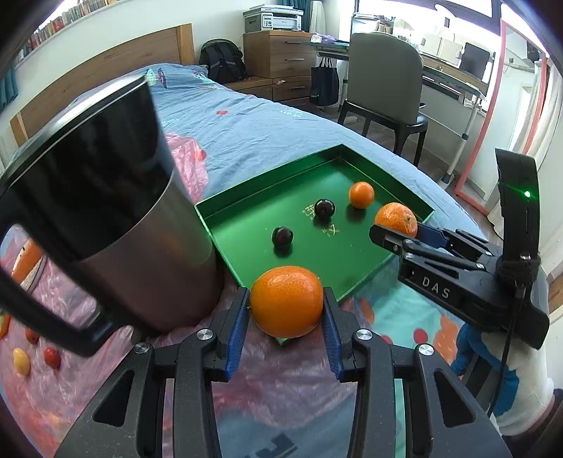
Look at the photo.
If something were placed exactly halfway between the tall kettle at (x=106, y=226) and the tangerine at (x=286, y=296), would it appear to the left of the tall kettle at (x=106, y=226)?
no
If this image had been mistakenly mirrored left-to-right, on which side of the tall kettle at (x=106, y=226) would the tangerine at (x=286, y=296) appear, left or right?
left
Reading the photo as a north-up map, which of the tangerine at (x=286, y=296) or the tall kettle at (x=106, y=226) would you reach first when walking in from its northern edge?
the tall kettle
